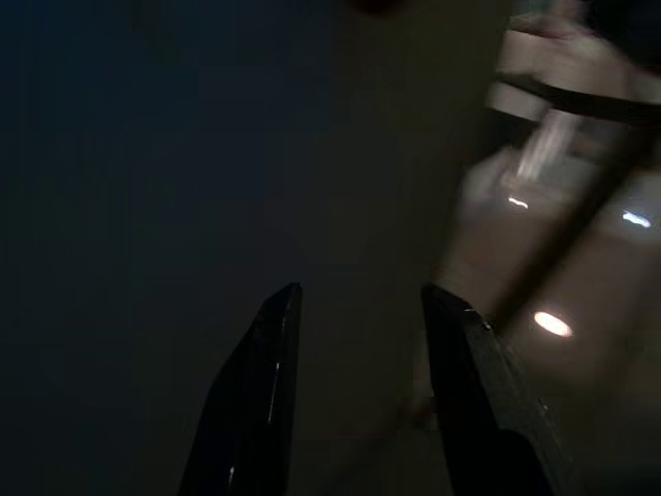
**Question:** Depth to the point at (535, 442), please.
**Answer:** approx. 2.5 inches

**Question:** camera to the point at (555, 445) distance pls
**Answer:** approx. 2.5 inches

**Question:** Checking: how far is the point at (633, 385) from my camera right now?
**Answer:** approx. 34.9 inches

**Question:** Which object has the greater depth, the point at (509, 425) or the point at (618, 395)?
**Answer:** the point at (618, 395)

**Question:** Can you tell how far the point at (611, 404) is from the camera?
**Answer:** approx. 33.5 inches

